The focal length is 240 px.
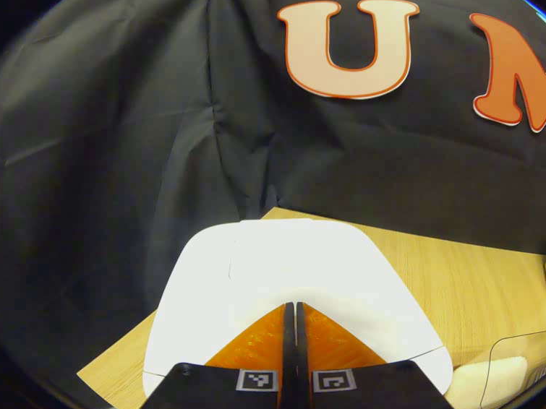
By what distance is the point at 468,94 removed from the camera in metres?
0.279

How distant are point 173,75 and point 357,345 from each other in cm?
79.0

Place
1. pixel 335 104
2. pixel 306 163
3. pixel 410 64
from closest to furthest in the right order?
pixel 410 64
pixel 335 104
pixel 306 163

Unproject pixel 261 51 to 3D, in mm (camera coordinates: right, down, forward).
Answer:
(-46, -515, 549)

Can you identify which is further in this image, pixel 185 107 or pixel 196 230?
pixel 196 230

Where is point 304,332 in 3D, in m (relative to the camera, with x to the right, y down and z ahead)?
(0.016, 0.080, 0.109)

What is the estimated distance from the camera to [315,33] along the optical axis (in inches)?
15.73

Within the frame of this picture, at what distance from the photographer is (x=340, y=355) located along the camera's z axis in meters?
0.083

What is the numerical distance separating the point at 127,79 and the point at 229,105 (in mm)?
340

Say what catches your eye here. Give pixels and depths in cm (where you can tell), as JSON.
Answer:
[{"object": "light wood-grain table", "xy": [466, 287], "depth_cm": 35.1}, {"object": "white rice cooker", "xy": [292, 280]}]

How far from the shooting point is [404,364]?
0.062 metres

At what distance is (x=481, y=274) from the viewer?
1.197 feet

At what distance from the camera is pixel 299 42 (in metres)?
0.436

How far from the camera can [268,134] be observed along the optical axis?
65.8cm

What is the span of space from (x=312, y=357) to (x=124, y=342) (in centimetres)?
39.4

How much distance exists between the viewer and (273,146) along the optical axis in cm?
67.2

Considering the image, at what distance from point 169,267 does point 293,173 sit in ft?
1.795

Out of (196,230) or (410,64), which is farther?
(196,230)
